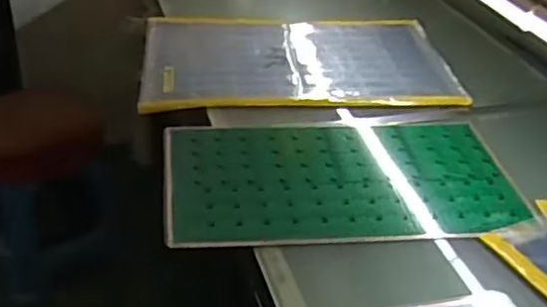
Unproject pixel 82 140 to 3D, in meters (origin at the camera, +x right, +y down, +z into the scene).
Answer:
(-0.501, -0.035, 1.741)

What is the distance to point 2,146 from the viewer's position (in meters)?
1.71

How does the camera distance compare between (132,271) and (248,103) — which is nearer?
(248,103)

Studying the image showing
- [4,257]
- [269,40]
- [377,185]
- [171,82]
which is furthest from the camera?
[4,257]

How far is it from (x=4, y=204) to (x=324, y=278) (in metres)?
1.08

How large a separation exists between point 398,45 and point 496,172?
42.7 centimetres

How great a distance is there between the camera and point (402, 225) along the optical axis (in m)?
1.03

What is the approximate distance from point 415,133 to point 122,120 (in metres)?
0.80

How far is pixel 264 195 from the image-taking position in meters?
1.06

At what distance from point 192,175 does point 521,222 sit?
1.718 ft

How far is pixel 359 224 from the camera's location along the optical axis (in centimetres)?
103.7

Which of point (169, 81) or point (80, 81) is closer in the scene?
point (169, 81)

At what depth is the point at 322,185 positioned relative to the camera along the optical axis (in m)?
1.09

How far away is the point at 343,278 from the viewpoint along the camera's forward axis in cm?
99.1

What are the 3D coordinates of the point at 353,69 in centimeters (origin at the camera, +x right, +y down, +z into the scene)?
(16.6, -17.5, 142.0)

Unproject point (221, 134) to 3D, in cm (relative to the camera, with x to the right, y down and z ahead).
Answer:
(-9.4, -3.5, 120.4)

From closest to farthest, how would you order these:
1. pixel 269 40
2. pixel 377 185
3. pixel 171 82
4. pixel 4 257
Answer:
pixel 377 185 < pixel 171 82 < pixel 269 40 < pixel 4 257

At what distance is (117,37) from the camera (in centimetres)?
182.9

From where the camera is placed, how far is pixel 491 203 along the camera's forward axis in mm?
1084

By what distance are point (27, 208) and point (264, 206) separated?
0.94m

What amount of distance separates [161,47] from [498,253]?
80.6cm

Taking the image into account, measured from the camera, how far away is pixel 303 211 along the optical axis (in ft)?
3.43
